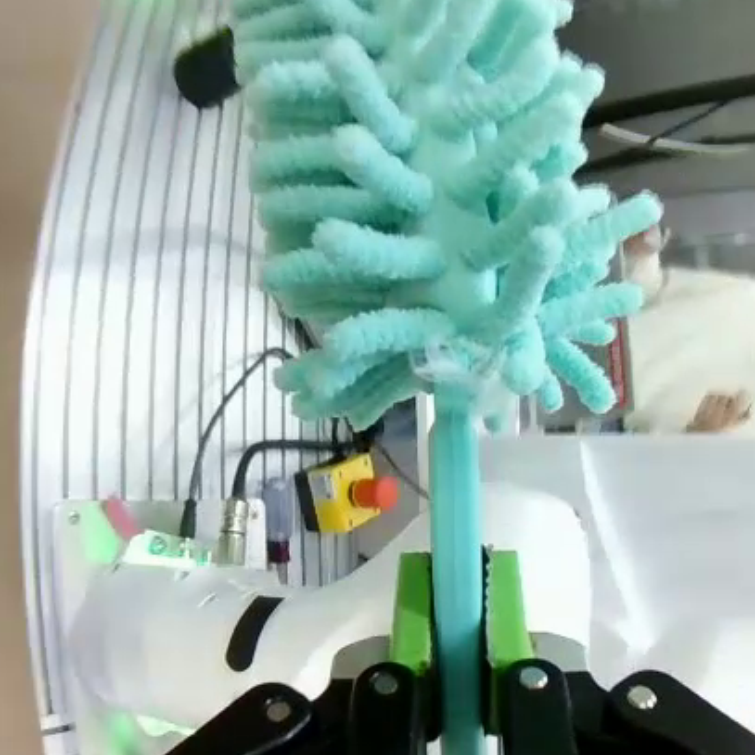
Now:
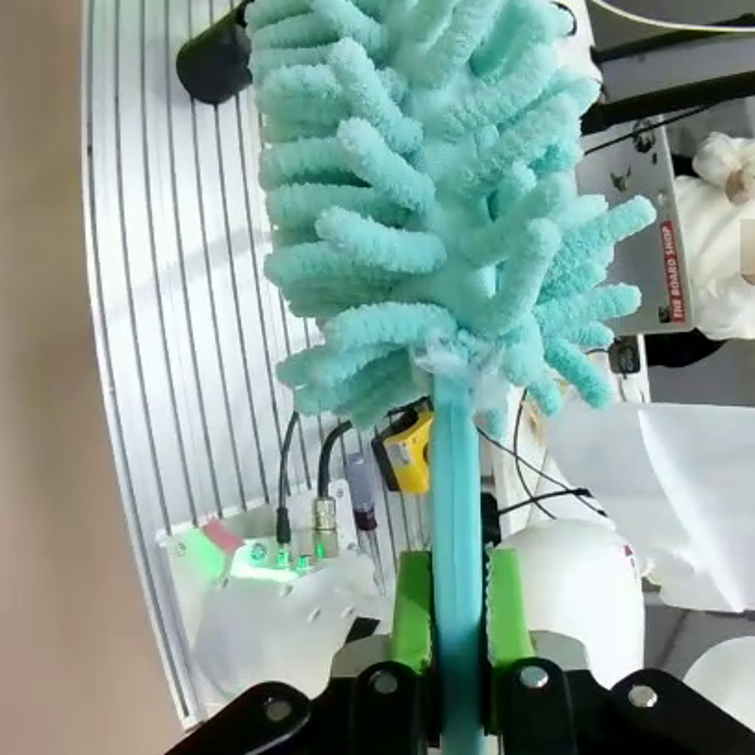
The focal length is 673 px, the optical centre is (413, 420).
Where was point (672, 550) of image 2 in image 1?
[602, 624]
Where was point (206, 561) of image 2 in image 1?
[100, 540]
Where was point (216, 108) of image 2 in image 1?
[200, 111]
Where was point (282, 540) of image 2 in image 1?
[186, 535]
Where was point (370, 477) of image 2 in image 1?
[288, 506]
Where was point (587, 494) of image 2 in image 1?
hidden
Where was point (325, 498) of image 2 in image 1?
[239, 501]
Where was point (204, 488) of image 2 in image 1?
[111, 473]
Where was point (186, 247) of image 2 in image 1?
[144, 227]
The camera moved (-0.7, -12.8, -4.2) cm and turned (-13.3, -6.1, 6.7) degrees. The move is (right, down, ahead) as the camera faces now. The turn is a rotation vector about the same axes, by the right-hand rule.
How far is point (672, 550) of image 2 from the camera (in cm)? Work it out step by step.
In image 1: (602, 624)
Lens distortion: too large to triangulate
Depth by eye ≈ 78.6 cm
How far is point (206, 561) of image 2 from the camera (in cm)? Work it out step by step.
In image 1: (100, 540)
Lens distortion: too large to triangulate
Depth by eye ≈ 60.4 cm
